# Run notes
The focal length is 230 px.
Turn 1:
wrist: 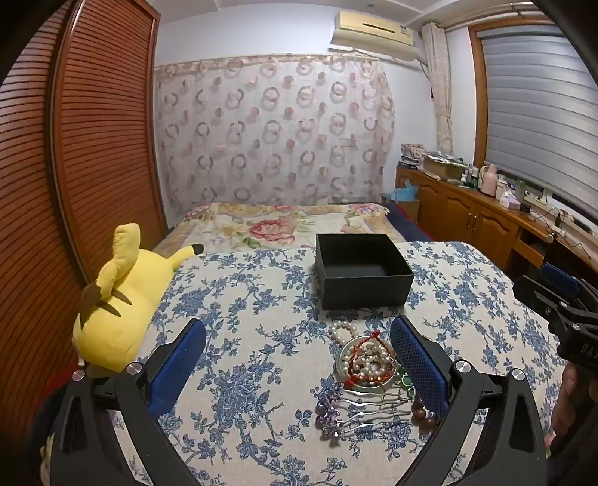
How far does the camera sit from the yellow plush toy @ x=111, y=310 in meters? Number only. 0.39
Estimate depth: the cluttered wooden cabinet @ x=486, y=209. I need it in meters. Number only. 1.13
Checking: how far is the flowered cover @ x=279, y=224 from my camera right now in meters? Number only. 1.31
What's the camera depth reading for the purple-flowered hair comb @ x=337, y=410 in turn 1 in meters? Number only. 0.19
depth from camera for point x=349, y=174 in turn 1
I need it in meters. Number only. 2.15
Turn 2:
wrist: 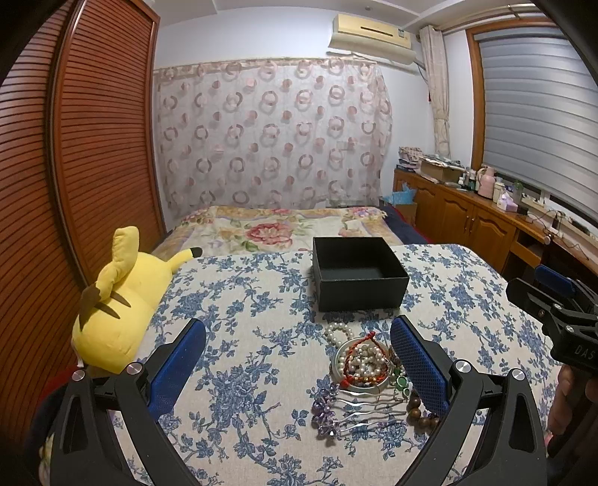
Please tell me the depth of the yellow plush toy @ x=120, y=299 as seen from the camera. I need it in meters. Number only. 0.44
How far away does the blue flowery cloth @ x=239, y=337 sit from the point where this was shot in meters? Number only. 0.28
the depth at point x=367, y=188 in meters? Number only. 2.24
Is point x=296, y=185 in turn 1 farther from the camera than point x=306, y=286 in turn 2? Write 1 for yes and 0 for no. 1
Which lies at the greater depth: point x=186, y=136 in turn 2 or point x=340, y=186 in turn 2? point x=340, y=186 in turn 2
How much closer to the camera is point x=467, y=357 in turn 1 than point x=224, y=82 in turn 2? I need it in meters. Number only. 1.37
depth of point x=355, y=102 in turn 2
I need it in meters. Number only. 1.82
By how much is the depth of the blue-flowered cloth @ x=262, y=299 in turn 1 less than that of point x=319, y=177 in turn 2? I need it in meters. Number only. 1.82
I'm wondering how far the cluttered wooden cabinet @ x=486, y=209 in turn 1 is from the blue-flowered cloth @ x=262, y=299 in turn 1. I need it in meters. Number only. 1.56
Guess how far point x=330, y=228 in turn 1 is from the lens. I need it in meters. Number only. 1.26
